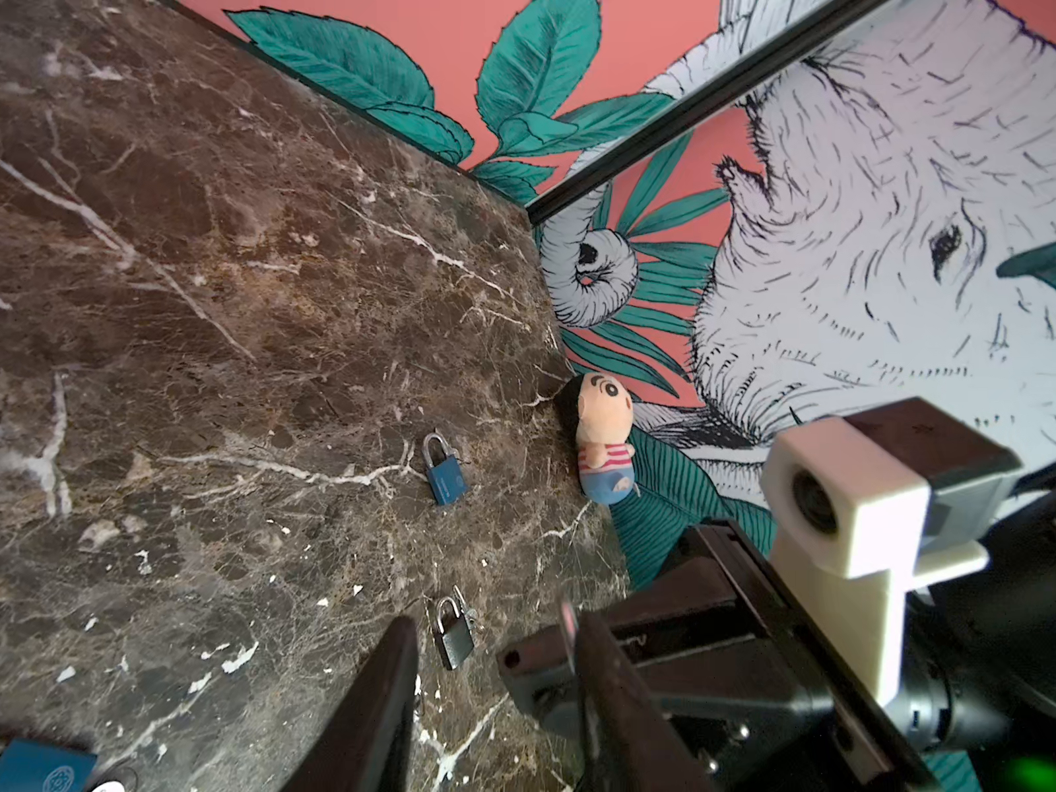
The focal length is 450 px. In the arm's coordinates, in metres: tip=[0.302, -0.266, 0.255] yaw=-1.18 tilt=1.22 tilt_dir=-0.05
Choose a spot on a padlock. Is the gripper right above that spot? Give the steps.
Padlock: pixel (447, 482)
Where the gripper would land: (122, 663)
Offset right in the image ≈ 0.205 m
Offset up in the image ≈ 0.141 m
Image right, in the arm's axes = (cos(yaw), sin(yaw)) = (cos(-1.18), sin(-1.18)) = (0.381, -0.925)
Image up, in the arm's axes = (-sin(yaw), cos(yaw)) = (0.925, 0.381)
Move = offset right × image right + offset up × image up = 0.205 × (0.381, -0.925) + 0.141 × (0.925, 0.381) = (0.209, -0.136) m
Target = tip + move = (0.302, -0.266) + (0.209, -0.136) = (0.511, -0.402) m
Distance to move = √(0.209² + (-0.136)²) = 0.249 m
Lined up (within 0.02 m)? 0.249 ≥ 0.02, so no
